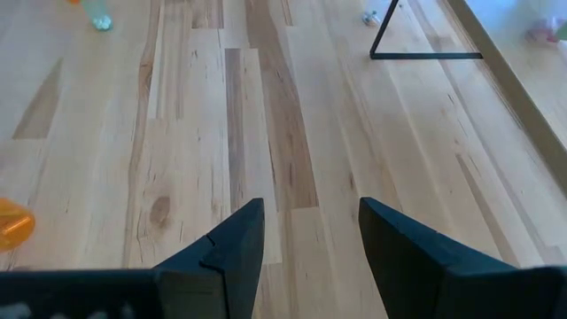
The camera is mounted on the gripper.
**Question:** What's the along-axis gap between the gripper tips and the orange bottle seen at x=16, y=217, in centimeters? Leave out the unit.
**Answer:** 11.0

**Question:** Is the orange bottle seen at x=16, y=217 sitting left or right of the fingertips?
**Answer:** left

